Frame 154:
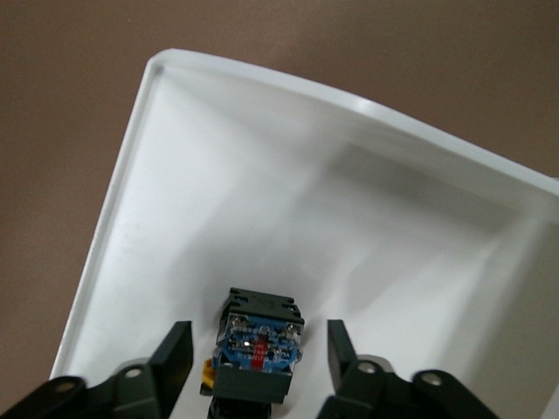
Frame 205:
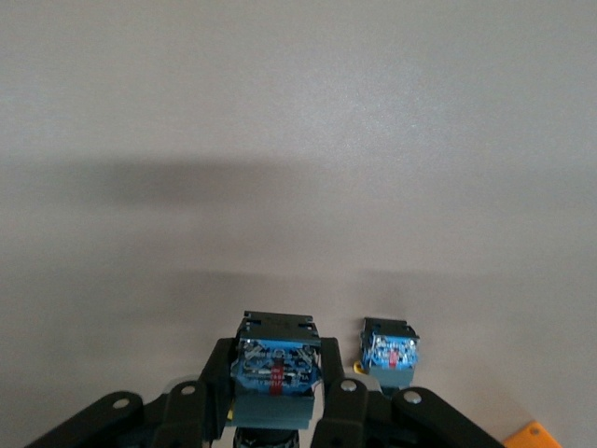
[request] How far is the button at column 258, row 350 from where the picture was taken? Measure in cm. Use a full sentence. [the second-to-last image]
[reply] The button at column 258, row 350 sits 14.4 cm from the camera.
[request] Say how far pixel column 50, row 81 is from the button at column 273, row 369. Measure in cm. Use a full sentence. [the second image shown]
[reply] Going straight from pixel column 50, row 81 to the button at column 273, row 369 covers 22.0 cm.
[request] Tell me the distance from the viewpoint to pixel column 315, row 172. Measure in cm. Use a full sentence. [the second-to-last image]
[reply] In camera coordinates, pixel column 315, row 172 has a depth of 16.3 cm.
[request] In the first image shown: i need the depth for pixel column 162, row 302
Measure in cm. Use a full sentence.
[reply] The image puts pixel column 162, row 302 at a depth of 16.3 cm.
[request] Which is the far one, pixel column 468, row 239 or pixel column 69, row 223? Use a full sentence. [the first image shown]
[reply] Of pixel column 468, row 239 and pixel column 69, row 223, the camera is farther from pixel column 69, row 223.
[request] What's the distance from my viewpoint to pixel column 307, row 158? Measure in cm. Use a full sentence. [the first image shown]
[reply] As far as I can tell, pixel column 307, row 158 is 16.1 cm from the camera.
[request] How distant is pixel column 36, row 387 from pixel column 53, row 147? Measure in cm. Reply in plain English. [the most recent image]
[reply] Straight-line distance, pixel column 53, row 147 to pixel column 36, row 387: 17.6 cm.
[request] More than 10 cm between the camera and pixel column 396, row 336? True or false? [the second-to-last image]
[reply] true
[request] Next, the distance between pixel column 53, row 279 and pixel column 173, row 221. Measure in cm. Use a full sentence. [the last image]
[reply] Pixel column 53, row 279 and pixel column 173, row 221 sit about 9.3 cm from each other.
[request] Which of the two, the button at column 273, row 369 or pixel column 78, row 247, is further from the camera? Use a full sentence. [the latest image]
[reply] Out of the button at column 273, row 369 and pixel column 78, row 247, the one further from the camera is pixel column 78, row 247.
